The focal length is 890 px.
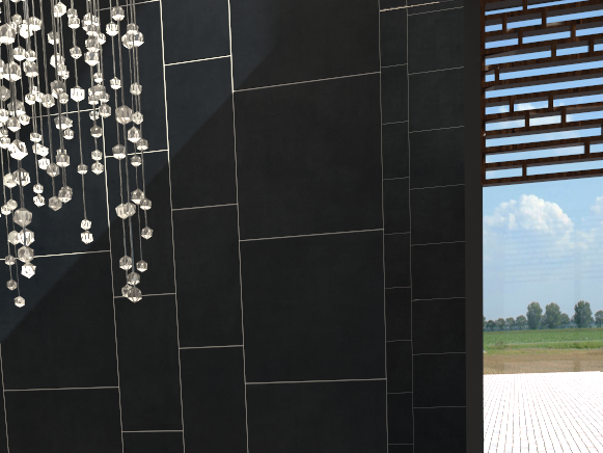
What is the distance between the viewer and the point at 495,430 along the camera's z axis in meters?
3.32

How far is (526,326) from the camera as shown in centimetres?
334

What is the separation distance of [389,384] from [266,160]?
0.98m

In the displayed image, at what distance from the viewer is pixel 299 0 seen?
12.1 feet

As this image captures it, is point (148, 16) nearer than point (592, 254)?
No

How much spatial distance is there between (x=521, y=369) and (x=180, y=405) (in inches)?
53.1

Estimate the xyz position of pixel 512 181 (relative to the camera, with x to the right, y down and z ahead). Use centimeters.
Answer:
(72, -14, 331)

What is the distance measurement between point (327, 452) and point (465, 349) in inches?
25.8

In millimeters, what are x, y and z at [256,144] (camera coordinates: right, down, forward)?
(-175, -300, 3656)

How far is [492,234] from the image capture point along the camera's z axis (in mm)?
3408

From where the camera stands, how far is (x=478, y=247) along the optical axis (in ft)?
11.0

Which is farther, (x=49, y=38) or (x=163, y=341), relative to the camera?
(x=163, y=341)

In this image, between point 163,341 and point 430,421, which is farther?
point 163,341

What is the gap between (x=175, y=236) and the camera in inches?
145

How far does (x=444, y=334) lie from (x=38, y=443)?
70.1 inches

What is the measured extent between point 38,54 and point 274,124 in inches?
41.3

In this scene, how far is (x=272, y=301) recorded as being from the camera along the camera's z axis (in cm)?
357

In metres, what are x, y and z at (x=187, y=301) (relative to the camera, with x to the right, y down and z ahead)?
(-0.46, 0.29, 3.65)

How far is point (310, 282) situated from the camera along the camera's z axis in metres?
3.55

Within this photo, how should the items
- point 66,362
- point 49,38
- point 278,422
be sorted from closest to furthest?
1. point 49,38
2. point 278,422
3. point 66,362

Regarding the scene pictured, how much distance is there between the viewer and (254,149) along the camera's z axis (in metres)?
3.66

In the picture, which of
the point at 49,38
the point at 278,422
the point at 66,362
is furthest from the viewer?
the point at 66,362

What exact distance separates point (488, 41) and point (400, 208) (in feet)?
2.02
